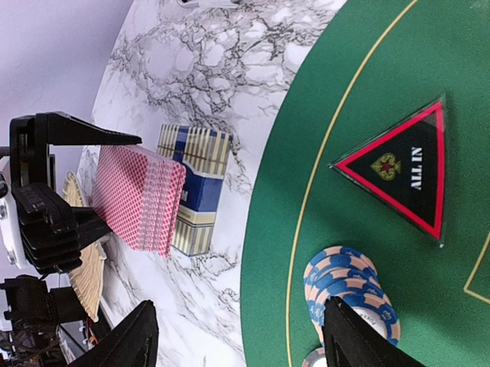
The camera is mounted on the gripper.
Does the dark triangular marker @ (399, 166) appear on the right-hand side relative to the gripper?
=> yep
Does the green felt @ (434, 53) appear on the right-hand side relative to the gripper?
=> yep
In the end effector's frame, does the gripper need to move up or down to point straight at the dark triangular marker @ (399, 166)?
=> up
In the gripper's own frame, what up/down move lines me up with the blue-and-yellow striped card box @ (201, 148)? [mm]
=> 31 up
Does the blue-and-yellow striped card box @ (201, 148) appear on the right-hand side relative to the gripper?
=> nope
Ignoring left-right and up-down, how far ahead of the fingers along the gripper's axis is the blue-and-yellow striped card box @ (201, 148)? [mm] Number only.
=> 106
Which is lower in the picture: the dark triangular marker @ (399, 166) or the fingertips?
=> the fingertips
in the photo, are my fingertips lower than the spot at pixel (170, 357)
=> nope
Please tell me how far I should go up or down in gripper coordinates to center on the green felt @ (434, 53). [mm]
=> 103 up
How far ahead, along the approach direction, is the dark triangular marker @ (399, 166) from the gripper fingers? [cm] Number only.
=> 3.4
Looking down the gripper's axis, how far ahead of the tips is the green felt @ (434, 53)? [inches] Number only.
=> 2.2
